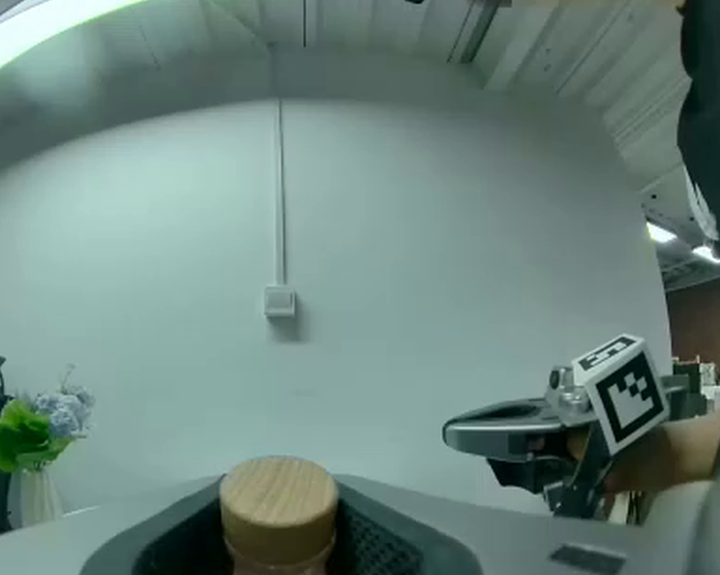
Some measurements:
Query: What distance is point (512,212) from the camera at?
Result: 1105 millimetres
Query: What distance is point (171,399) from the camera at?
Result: 657 millimetres
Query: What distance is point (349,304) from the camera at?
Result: 858 millimetres
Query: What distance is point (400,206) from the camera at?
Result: 993 millimetres
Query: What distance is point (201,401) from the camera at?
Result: 679 millimetres
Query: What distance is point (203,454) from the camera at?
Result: 636 millimetres
